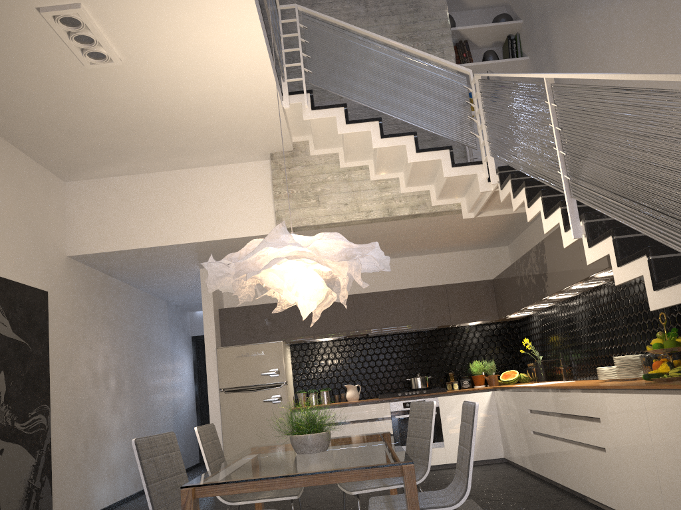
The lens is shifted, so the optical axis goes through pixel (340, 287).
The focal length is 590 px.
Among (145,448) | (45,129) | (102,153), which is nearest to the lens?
(145,448)

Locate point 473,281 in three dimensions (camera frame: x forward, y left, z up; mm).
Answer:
(7580, -1708, 70)

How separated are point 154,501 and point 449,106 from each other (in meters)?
4.02

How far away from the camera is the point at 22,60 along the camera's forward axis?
4130 mm

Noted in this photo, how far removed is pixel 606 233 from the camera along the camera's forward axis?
3.03m

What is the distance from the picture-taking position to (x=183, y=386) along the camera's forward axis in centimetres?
991

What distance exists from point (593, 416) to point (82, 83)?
4.52 metres

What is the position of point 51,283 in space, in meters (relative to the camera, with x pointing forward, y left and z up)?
(5.80, 2.85, 0.03)

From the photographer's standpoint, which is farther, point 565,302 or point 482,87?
point 565,302

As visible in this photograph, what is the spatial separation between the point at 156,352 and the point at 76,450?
2851 millimetres

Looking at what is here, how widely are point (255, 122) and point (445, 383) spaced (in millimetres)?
4193

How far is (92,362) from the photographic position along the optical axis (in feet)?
21.4

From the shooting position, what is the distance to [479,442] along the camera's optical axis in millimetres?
6993

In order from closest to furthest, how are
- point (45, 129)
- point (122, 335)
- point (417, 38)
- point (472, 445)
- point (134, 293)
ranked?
point (472, 445), point (45, 129), point (417, 38), point (122, 335), point (134, 293)

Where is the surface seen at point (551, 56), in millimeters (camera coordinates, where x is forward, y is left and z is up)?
(5793, -2077, 2278)

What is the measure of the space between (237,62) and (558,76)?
7.75ft

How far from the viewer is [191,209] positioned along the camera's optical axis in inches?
246

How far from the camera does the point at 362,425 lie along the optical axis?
278 inches

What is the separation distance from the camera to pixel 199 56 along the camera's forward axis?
14.1ft

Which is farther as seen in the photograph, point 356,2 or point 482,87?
point 356,2

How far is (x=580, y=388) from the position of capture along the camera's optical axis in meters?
4.43

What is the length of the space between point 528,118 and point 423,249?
3.83 meters
